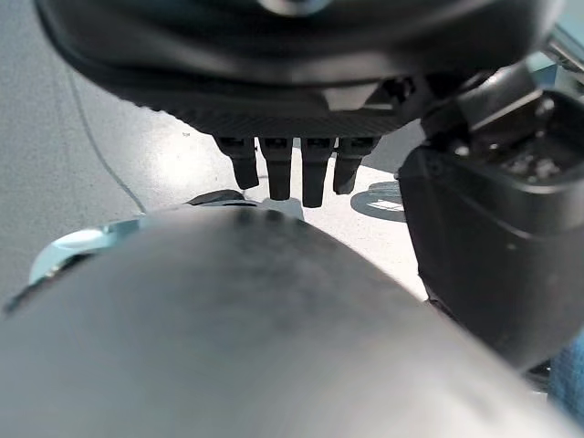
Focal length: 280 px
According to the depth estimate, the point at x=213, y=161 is 0.643 metres from the camera.
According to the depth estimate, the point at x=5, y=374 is 0.066 metres from the camera.
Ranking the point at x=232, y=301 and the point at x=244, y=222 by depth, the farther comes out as the point at x=244, y=222.
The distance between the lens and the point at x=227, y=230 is 0.114 metres.
